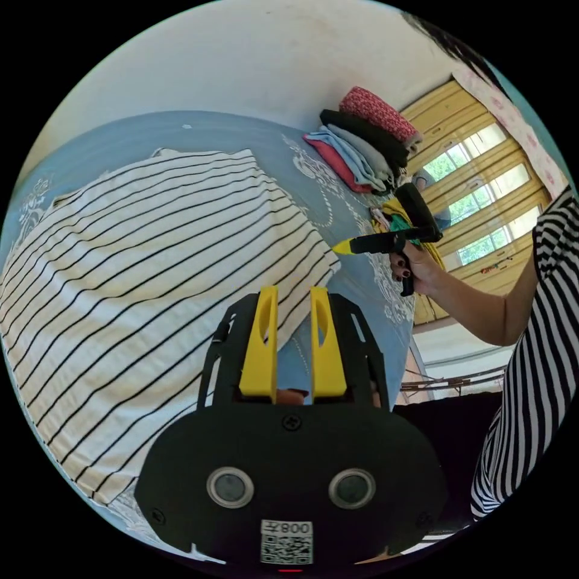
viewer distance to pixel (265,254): 24.9 cm
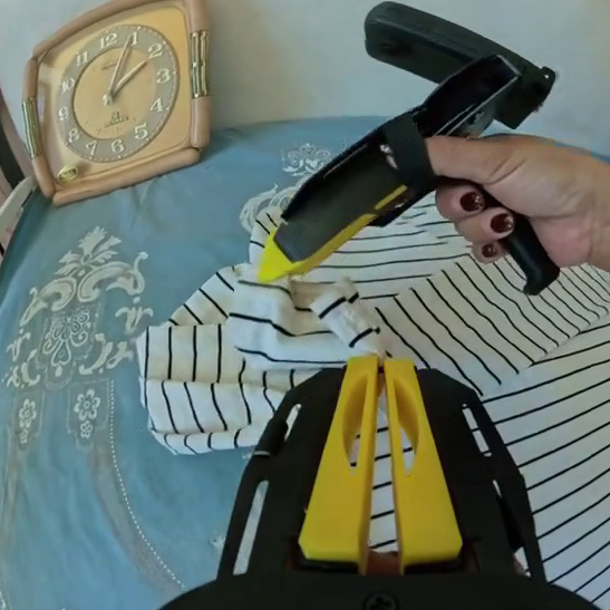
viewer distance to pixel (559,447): 22.6 cm
